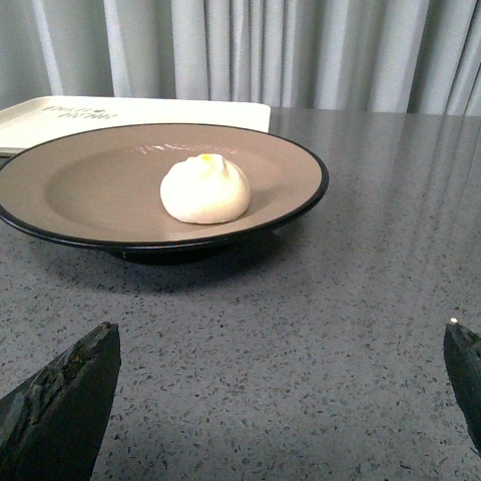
Prompt: What's the sideways correction so the jaws line up with the black-rimmed plate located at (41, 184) in millimetres? No need to be exact. Say it as you would aloud.
Response: left: one hundred forty-two millimetres

Prompt: Suppose you drive the end effector forward by 300 millimetres. Would you still come up short of the black-rimmed plate? True or false?
Response: false

Prompt: lateral offset of the cream-white bun from the end effector's fingertips. In millimetres, please. No need to be exact. Say it as you would aloud.
Response: left: thirty millimetres

